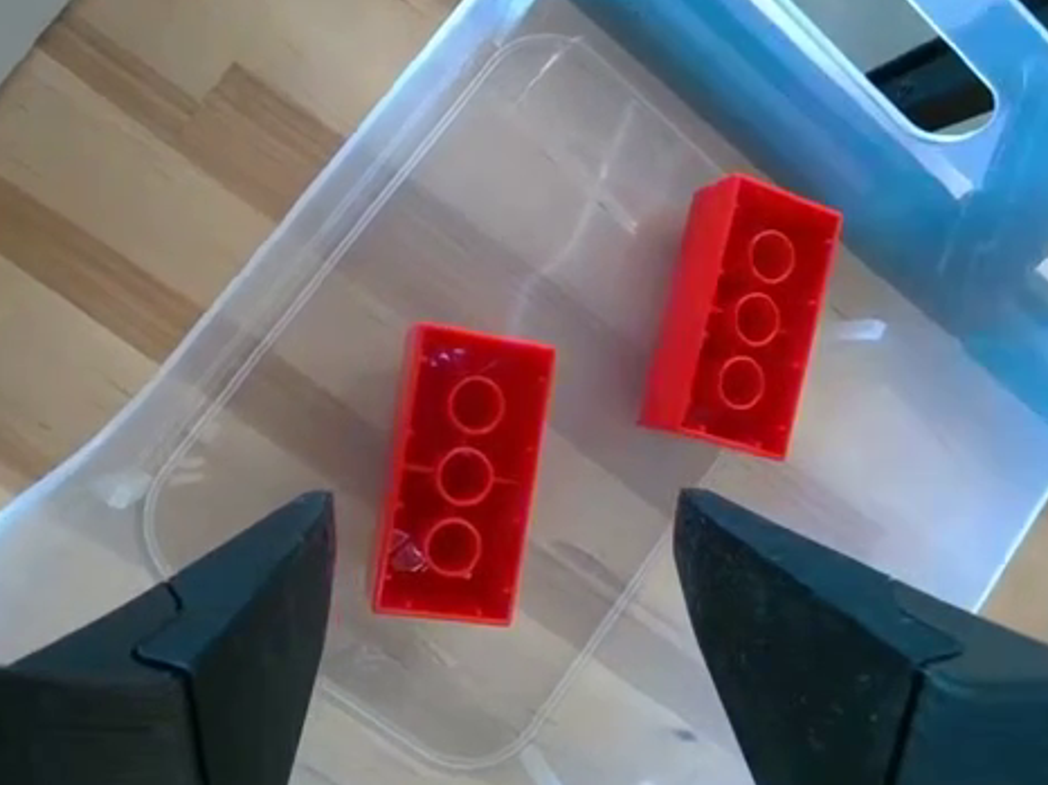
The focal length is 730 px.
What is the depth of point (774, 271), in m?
0.182
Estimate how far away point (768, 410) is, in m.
0.183
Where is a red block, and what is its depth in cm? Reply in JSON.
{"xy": [761, 235], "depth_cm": 17.8}
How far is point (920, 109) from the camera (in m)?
0.218
